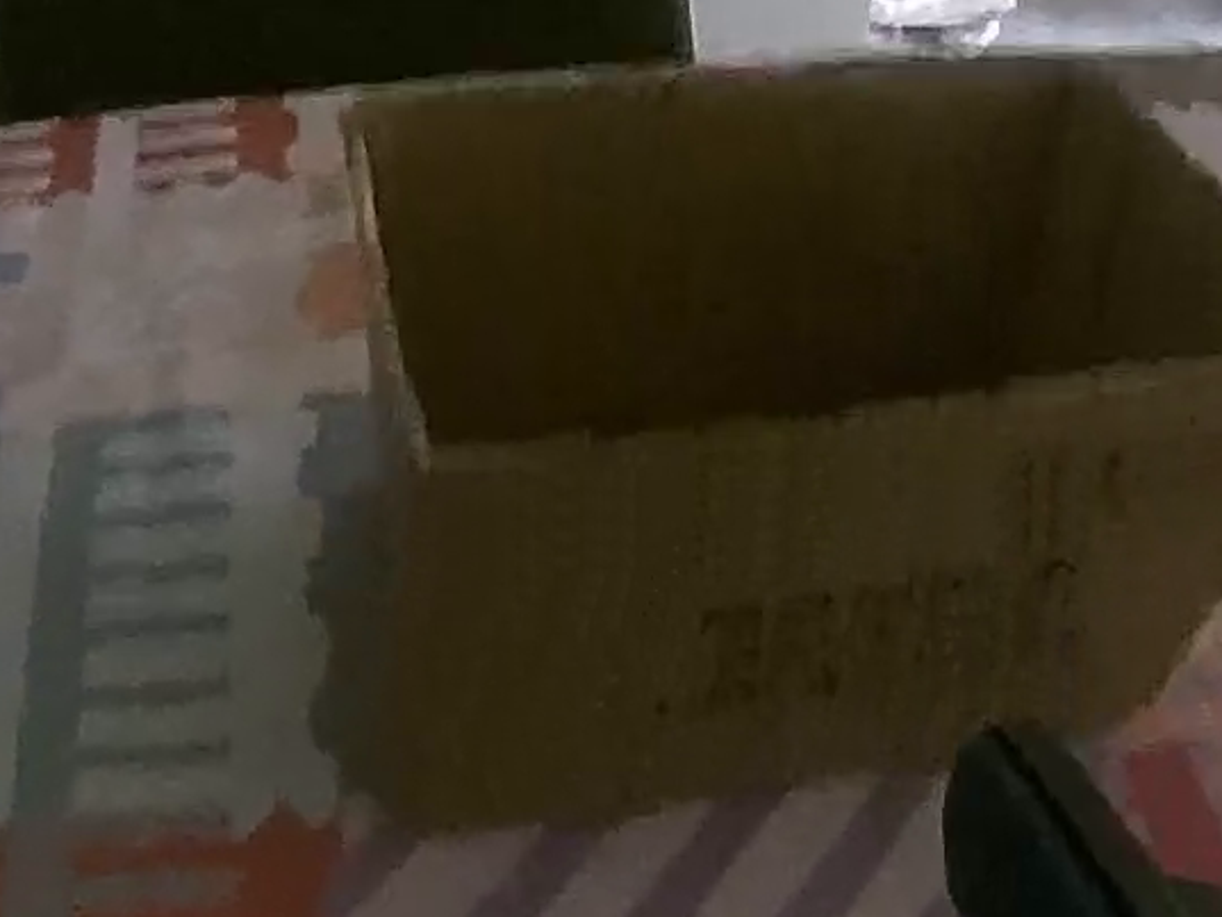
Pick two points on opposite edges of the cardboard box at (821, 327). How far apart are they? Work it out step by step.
Real size ~ 20.4 cm
Endpoints: (807, 66), (847, 770)
Apparent size = sqrt((847 - 807)**2 + (770 - 66)**2) = 705 px
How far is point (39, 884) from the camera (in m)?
0.37
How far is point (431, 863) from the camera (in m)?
0.37
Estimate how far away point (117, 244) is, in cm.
59.8
